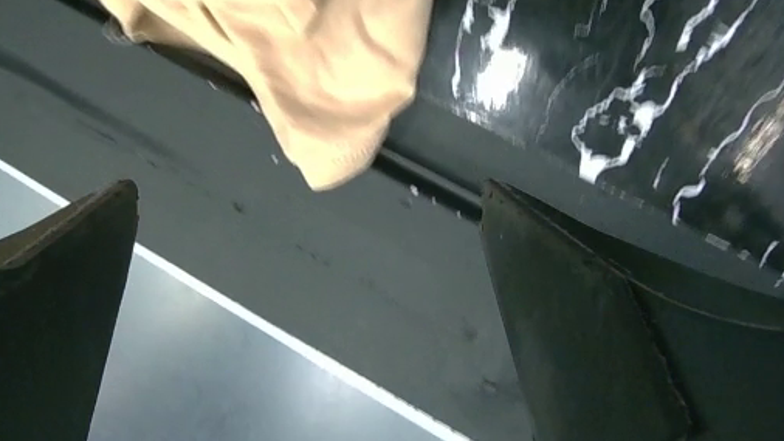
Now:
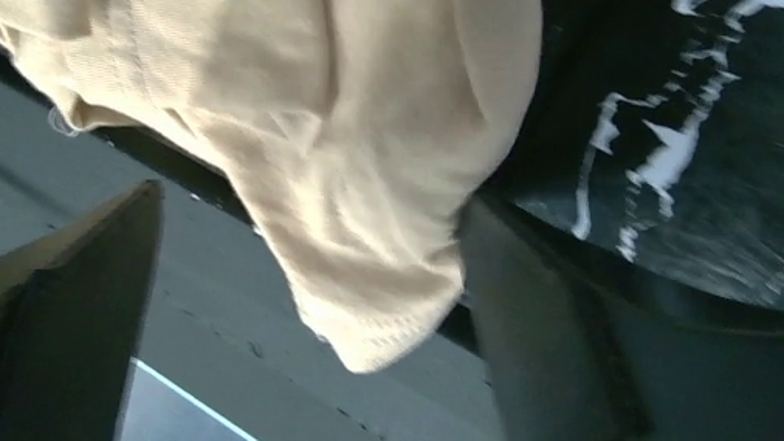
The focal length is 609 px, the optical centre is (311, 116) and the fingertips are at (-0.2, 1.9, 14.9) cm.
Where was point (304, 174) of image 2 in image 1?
[298, 50]
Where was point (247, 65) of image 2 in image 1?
out of view
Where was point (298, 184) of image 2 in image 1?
[292, 59]
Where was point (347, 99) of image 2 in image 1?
out of view
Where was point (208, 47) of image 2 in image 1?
out of view
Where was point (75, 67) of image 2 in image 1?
out of view
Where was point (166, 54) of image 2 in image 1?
out of view
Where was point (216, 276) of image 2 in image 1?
[216, 149]
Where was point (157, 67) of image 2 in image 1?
out of view
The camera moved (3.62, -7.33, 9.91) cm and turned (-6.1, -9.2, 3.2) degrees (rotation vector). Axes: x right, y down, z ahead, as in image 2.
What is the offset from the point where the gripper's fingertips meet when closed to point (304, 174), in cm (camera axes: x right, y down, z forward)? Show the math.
Same point in image 1: (298, 50)
Lens distortion: small
Corrected for the turn = (298, 50) rotated by (6.1, 9.2, -3.2) degrees = (391, -20)
Shift in y = -20 - 174 = -194 px
Pixels from centre = -20 - 116 = -136 px
Depth = (focal length * move down - pixels from centre * move ahead) / shift = (609 * (-7.33) - (-136) * 9.91) / (-194) = (-4463.97 - (-1347.76)) / (-194) = -3116.21 / (-194) = 16.1 cm
Right of the camera = (x - centre x) * depth / focal length = (304 - 311) * 16.1 / 609 = -0.2 cm
Down from the camera = (y - centre y) * depth / focal length = (174 - 116) * 16.1 / 609 = 1.5 cm
From the fingertips = (right, down, depth) - fingertips = (-0.2, 1.5, 16.1) - (-0.2, 1.9, 14.9) = (0.0, -0.4, 1.2) cm
Between the fingers? maybe
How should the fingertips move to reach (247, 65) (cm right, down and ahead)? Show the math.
Same point in image 1: out of view, so can't triangulate
Estimated depth: about 14.6 cm
Right of the camera = (x - centre x) * depth / focal length = (247 - 311) * 14.6 / 609 = -1.5 cm
Down from the camera = (y - centre y) * depth / focal length = (65 - 116) * 14.6 / 609 = -1.2 cm
From the fingertips = (right, down, depth) - fingertips = (-1.5, -1.2, 14.6) - (-0.2, 1.9, 14.9) = (-1.3, -3.1, -0.3) cm
Between the fingers? no
